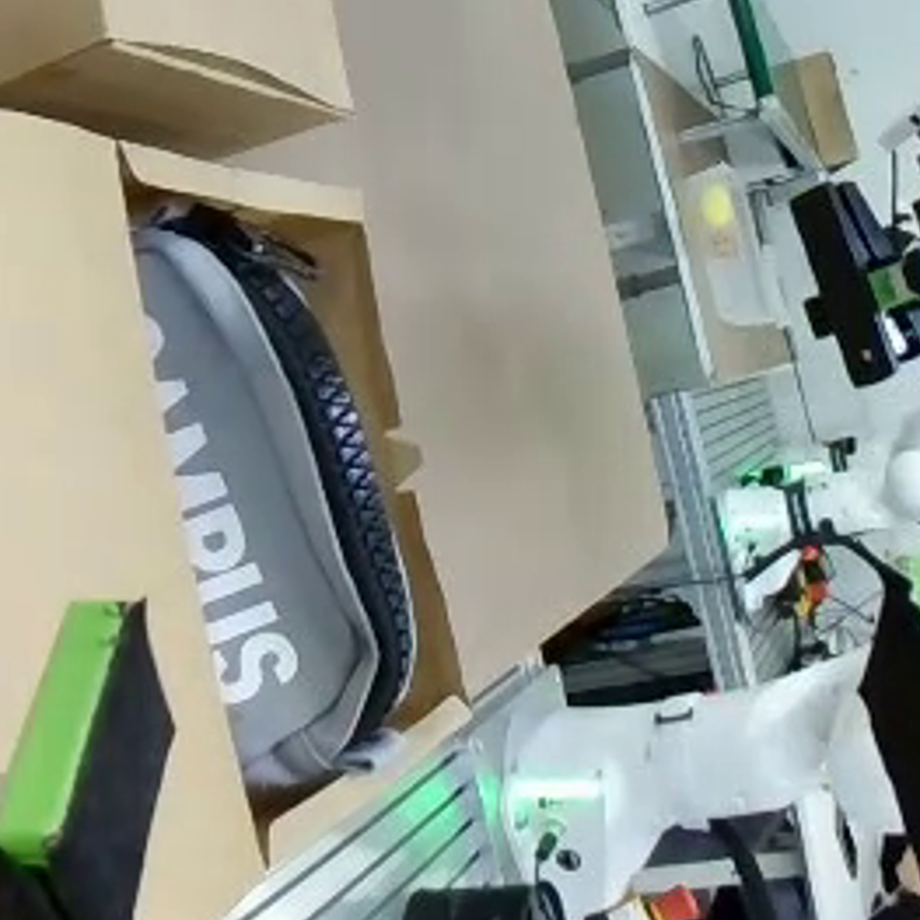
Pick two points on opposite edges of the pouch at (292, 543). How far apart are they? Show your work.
Physical size ≈ 21.3 cm
Opposite edges: (212, 210), (347, 771)
Size in pixels = √((347 - 212)² + (771 - 210)²) = 577 px
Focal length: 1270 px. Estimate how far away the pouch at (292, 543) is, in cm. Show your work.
Depth = focal length · physical size / size in pixels = 1270 · 21.3 / 577 = 46.9 cm
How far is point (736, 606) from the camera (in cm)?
201.0
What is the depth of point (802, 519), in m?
2.096
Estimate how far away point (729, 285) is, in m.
2.250
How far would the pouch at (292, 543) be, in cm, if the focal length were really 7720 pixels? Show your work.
Depth = focal length · physical size / size in pixels = 7720 · 21.3 / 577 = 285.0 cm
